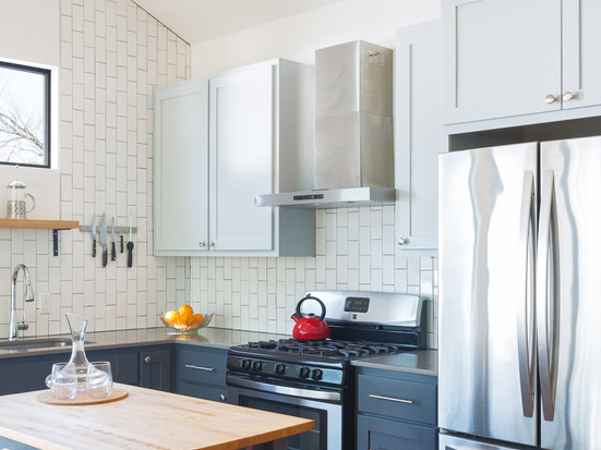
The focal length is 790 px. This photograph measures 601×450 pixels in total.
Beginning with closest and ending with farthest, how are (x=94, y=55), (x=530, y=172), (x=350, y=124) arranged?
(x=530, y=172)
(x=350, y=124)
(x=94, y=55)

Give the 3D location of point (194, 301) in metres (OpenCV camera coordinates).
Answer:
(-0.70, 0.51, 5.20)

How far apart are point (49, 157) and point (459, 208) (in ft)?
8.45

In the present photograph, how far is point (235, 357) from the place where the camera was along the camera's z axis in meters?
3.93

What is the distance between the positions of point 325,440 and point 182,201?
1876 millimetres

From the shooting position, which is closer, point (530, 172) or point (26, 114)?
point (530, 172)

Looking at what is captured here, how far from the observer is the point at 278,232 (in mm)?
4283

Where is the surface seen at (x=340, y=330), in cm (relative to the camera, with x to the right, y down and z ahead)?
(21, 57, 431)

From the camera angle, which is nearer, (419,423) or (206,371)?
(419,423)

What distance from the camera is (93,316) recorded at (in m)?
4.69

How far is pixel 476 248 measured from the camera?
298cm

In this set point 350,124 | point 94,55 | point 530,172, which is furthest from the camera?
point 94,55

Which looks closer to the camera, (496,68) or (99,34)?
(496,68)

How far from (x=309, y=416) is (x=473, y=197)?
1.29m

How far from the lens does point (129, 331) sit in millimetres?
4779

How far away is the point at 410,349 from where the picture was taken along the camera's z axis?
156 inches

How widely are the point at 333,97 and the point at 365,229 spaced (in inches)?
29.2

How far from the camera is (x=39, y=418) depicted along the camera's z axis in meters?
2.23

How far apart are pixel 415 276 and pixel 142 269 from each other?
1.82m

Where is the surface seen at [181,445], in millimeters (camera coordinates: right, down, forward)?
(-299, 557, 1962)

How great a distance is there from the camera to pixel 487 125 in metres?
3.13

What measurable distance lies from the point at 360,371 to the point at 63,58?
2558 millimetres

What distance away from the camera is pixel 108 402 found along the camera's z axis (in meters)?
2.52
